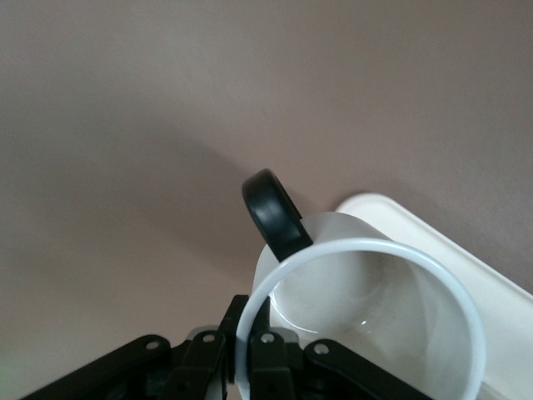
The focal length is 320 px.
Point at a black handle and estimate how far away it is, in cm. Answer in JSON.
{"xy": [275, 212], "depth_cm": 12.3}
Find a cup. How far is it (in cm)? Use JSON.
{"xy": [366, 317], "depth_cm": 19.6}
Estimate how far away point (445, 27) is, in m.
0.27
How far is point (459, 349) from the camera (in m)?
0.13
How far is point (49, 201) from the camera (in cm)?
34.8
